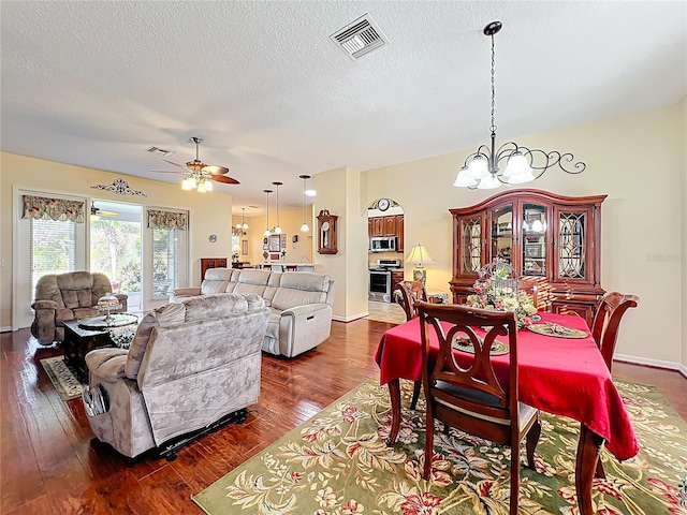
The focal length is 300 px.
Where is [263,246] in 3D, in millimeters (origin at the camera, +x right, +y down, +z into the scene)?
(-2959, -417, 10977)

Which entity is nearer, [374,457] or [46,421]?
[374,457]

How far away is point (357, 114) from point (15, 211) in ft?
18.2

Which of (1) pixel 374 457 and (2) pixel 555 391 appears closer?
(2) pixel 555 391

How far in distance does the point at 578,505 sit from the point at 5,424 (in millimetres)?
3694

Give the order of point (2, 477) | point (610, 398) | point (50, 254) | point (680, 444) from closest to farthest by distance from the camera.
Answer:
1. point (610, 398)
2. point (2, 477)
3. point (680, 444)
4. point (50, 254)

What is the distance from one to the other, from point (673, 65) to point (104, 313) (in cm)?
697

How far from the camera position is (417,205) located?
5070 mm

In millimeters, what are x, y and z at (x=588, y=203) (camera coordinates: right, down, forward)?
(2782, -615, 3365)

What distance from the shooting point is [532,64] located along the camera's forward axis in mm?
2502

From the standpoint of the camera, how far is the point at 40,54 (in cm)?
230

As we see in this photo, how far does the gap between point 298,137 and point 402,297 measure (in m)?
2.68

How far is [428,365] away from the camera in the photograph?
5.45 ft

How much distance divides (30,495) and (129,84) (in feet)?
10.1

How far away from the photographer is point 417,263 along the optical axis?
4.77m

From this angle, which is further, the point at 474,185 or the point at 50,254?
the point at 50,254

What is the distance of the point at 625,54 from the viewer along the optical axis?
236cm

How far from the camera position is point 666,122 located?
10.6 ft

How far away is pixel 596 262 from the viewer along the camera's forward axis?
3.32 meters

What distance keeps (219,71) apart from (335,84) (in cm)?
101

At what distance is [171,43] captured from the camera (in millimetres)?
2201

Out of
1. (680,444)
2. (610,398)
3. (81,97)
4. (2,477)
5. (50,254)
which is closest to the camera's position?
(610,398)

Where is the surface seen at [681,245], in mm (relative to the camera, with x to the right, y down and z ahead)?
(3629, -133, 3189)
